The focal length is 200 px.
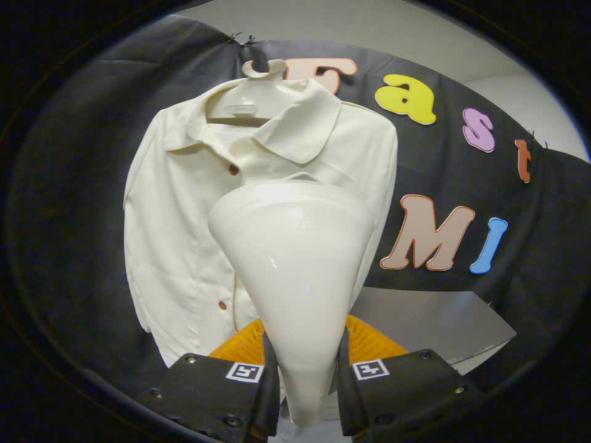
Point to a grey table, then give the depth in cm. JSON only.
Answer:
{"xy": [435, 319], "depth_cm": 35.0}

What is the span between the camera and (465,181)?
20.45 inches

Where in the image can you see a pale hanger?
(257, 91)

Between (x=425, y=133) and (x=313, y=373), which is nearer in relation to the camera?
(x=313, y=373)

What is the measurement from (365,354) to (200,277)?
23.3 centimetres

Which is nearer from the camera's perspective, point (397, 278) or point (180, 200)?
point (180, 200)

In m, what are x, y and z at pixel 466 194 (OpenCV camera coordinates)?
(0.635, -0.124, 0.530)

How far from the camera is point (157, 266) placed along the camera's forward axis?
0.231 metres

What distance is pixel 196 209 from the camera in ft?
0.749

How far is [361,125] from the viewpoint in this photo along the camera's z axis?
22.2cm

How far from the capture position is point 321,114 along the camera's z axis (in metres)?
0.214

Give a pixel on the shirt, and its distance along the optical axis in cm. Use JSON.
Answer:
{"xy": [188, 233], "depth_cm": 23.5}

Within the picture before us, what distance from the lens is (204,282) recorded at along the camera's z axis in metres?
0.237

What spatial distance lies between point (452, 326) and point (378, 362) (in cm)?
49.7

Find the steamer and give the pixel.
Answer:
(293,270)

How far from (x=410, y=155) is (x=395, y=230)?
0.977 feet

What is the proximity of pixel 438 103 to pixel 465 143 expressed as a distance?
0.209m

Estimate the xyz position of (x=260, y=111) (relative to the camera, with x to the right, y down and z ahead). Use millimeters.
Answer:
(-47, -161, 214)

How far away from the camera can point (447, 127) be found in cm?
48.4

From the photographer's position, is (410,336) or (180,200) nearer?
(180,200)

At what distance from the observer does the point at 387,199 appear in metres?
0.247
